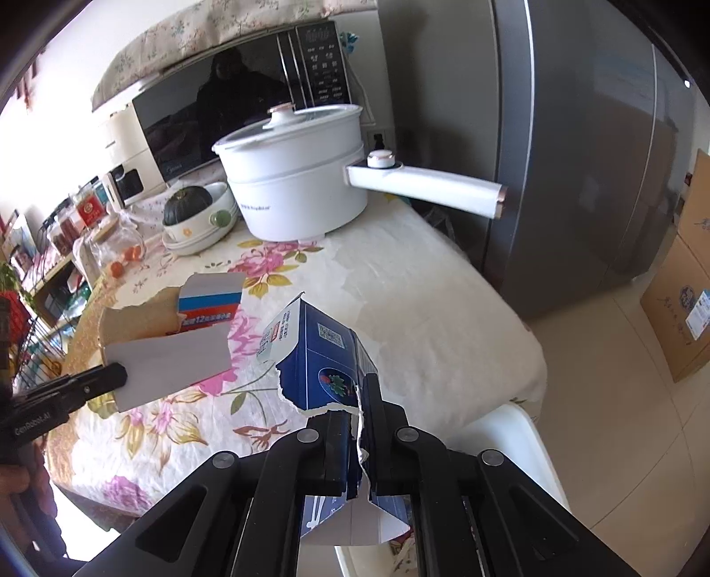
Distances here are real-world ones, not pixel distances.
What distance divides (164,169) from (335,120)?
43.3 cm

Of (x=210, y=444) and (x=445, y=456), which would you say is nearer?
(x=445, y=456)

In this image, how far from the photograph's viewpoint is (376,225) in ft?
1.328

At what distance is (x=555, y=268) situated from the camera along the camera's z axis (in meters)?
0.431

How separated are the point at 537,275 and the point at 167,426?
2.037 feet

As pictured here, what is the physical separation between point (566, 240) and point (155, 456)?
27.31 inches

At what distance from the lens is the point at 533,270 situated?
0.420 m

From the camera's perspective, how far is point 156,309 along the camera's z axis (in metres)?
0.164

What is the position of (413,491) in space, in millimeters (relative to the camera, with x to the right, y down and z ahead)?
(16, 50, 64)

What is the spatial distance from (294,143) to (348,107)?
131mm

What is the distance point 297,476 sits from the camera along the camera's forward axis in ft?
0.208

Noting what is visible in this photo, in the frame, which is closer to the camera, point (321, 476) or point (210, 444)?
point (321, 476)

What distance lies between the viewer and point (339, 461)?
2.78 inches

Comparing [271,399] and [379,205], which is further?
[379,205]

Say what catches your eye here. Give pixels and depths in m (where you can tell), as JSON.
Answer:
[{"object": "torn blue milk carton", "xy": [319, 355]}, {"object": "white bin", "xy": [501, 440], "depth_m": 0.272}]

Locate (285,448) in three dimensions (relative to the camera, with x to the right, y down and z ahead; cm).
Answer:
(-2.1, 4.1, 7.2)

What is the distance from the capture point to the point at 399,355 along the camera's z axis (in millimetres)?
253

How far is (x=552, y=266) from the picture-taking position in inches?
16.70
